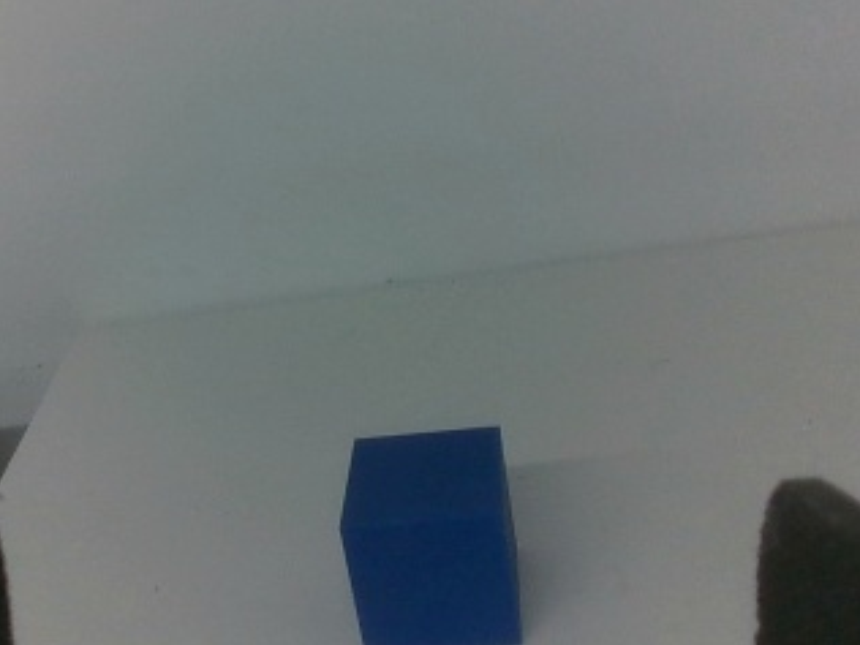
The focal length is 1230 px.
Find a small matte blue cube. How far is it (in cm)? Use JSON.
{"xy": [434, 540], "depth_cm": 37.2}
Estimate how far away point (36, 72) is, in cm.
60.8
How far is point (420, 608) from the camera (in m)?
0.384
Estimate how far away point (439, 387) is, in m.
0.544
